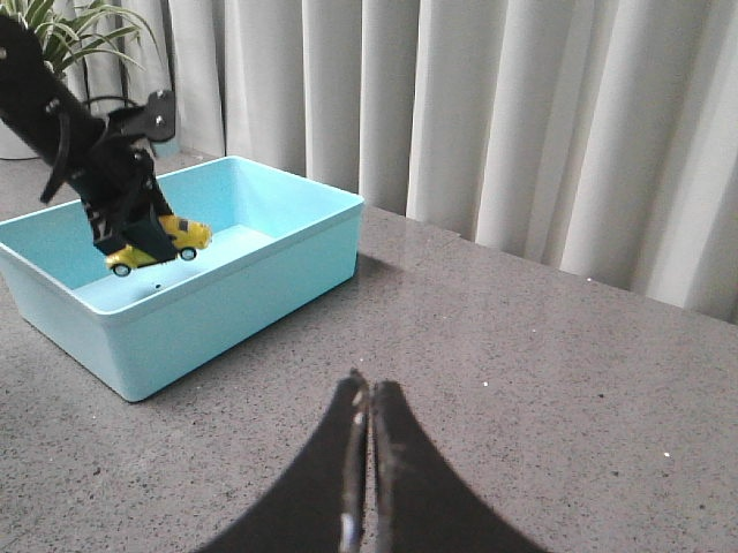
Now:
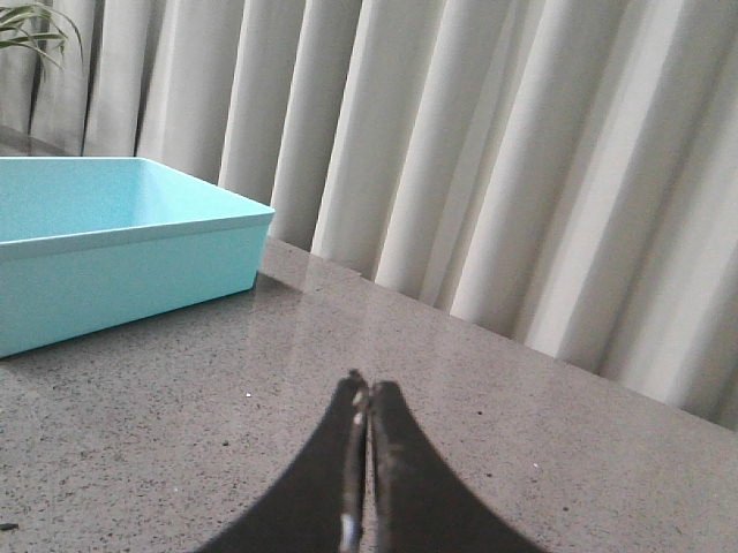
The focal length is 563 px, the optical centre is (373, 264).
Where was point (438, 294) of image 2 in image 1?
[546, 245]
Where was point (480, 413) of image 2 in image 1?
[601, 395]
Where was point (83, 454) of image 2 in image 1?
[228, 494]
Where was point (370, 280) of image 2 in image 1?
[471, 241]
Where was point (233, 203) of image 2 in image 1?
[323, 195]
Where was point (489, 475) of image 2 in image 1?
[616, 473]
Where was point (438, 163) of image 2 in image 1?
[530, 111]
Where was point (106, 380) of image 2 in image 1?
[237, 408]
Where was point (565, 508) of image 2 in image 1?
[701, 506]
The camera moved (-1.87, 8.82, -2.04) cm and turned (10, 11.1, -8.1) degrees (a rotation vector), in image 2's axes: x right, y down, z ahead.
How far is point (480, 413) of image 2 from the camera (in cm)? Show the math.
In image 1: (601, 395)
Lens distortion: small
Corrected for the turn = (601, 395) rotated by (-10, -11.1, 8.1) degrees = (464, 518)
Shift in y = 518 - 413 = 105 px
Pixels from centre = 518 - 264 = 254 px
Depth = (focal length * move down - pixels from centre * move ahead) / shift = (563 * 8.82 - 254 * (-2.04)) / 105 = (4965.66 - (-518.16)) / 105 = 5483.82 / 105 = 52.2 cm
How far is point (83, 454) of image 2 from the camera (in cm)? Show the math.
In image 1: (228, 494)
Lens distortion: small
Corrected for the turn = (228, 494) rotated by (-10, -11.1, 8.1) degrees = (37, 608)
Shift in y = 608 - 454 = 154 px
Pixels from centre = 608 - 264 = 344 px
Depth = (focal length * move down - pixels from centre * move ahead) / shift = (563 * 8.82 - 344 * (-2.04)) / 154 = (4965.66 - (-701.76)) / 154 = 5667.42 / 154 = 36.8 cm
